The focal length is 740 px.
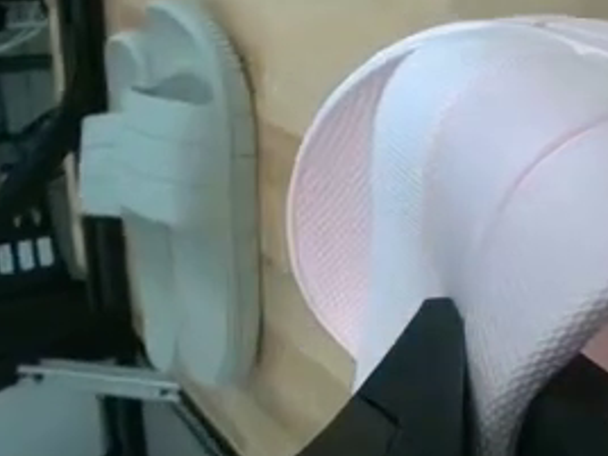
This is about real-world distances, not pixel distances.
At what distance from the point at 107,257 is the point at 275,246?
333mm

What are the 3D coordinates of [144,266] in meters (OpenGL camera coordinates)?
(-0.139, -0.034, -0.691)

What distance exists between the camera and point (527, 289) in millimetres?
83

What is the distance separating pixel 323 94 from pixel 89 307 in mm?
473

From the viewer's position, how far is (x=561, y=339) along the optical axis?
75 millimetres

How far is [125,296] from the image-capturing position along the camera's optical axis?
2.488 feet

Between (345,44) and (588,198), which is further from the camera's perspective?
(345,44)

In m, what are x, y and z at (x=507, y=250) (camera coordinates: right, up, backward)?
(0.025, -0.003, -0.090)

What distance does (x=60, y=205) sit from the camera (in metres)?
0.746

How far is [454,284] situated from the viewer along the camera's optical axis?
0.342ft

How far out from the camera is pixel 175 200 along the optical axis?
439mm

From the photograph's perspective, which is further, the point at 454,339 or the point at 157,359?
the point at 157,359

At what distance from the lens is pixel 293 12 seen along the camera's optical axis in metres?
0.389

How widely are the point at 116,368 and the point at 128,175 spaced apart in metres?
0.296

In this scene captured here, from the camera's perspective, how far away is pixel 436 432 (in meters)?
0.066

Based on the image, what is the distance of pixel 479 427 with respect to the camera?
0.081m

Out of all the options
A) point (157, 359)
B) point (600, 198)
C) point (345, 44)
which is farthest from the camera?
point (157, 359)

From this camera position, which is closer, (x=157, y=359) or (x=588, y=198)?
(x=588, y=198)

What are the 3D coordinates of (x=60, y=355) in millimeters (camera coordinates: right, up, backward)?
(-221, -117, -730)

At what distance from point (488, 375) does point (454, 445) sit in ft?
0.066

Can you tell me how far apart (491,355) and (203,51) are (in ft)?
1.263

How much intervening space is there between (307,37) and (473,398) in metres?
0.324

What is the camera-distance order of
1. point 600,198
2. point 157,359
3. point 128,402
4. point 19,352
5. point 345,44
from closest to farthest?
point 600,198 < point 345,44 < point 157,359 < point 19,352 < point 128,402
